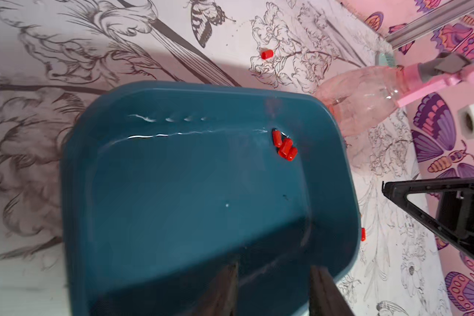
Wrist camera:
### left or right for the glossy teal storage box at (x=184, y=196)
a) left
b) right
a)

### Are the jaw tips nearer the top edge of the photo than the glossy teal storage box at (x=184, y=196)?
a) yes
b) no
b)

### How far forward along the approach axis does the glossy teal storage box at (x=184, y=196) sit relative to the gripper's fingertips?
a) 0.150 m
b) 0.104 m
b)

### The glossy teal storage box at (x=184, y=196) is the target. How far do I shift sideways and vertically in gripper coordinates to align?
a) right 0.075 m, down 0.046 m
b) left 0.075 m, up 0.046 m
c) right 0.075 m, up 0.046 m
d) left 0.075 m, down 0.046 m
d)

